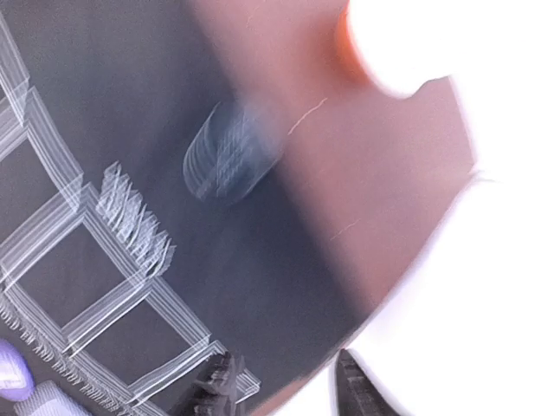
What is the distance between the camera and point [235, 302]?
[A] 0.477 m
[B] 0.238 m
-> [B] 0.238 m
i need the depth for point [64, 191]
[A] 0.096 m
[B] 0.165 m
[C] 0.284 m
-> [B] 0.165 m
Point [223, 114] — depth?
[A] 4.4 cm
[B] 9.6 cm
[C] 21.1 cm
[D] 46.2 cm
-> [C] 21.1 cm
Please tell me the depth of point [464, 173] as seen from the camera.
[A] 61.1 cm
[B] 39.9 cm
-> [B] 39.9 cm
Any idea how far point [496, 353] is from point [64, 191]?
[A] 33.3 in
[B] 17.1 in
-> [B] 17.1 in
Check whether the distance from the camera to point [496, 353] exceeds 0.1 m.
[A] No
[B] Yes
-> [B] Yes
